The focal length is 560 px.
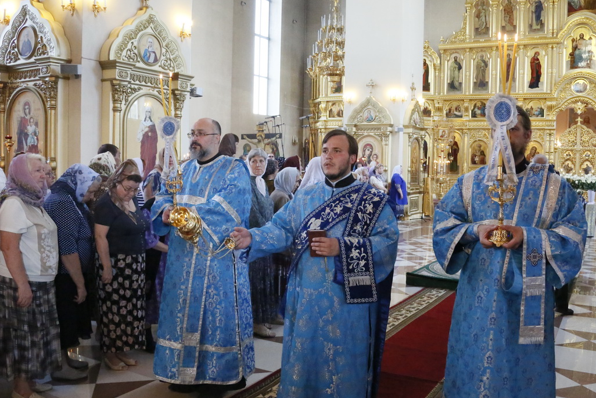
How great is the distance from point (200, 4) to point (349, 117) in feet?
18.6

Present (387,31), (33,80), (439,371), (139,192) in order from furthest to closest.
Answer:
1. (387,31)
2. (33,80)
3. (139,192)
4. (439,371)

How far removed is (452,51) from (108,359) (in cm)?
2041

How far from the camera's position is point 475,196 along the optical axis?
9.12 ft

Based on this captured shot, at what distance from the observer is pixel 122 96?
9.20m

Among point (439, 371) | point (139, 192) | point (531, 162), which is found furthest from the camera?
point (139, 192)

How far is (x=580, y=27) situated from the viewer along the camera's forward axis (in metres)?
20.2

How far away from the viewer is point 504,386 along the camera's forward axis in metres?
2.54

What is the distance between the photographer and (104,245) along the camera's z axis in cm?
410

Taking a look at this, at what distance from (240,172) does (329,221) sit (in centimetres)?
103

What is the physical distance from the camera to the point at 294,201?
308 centimetres

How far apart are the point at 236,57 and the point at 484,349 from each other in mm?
17030

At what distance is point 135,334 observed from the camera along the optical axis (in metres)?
4.25

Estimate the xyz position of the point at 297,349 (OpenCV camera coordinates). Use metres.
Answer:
(0.00, 0.75, 2.76)

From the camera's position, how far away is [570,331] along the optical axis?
554 cm

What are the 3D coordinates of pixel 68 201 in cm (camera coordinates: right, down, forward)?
(-160, 2, 393)

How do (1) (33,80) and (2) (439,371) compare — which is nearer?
(2) (439,371)

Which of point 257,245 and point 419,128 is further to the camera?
point 419,128

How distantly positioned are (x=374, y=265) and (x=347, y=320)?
307 mm

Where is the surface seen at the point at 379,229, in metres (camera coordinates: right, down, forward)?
(0.42, 0.16, 2.87)

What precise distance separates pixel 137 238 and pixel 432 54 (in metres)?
19.6

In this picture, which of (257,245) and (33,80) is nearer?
(257,245)

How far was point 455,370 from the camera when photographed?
2705mm
